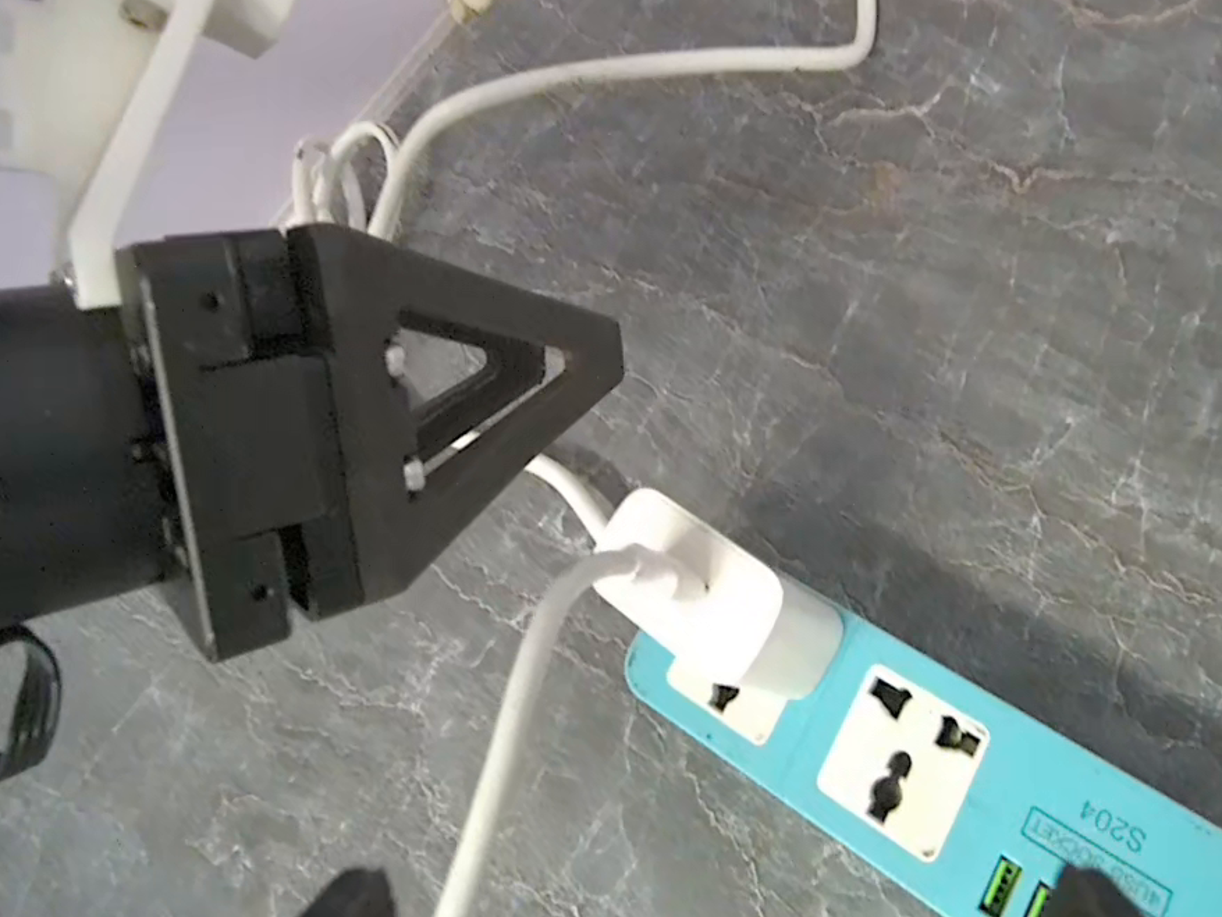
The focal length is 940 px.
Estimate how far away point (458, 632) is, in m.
0.317
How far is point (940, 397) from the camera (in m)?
0.290
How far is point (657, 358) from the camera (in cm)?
32.8
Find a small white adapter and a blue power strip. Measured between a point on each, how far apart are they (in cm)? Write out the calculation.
Small white adapter: at (743, 626), depth: about 21.6 cm
Blue power strip: at (1050, 807), depth: about 21.6 cm
Difference in the image plane: about 8.1 cm
Depth difference = 21.6 - 21.6 = 0.0 cm
Distance = sqrt(difference in the image plane^2 + depth difference^2) = sqrt(8.1^2 + 0.0^2) = 8.1 cm
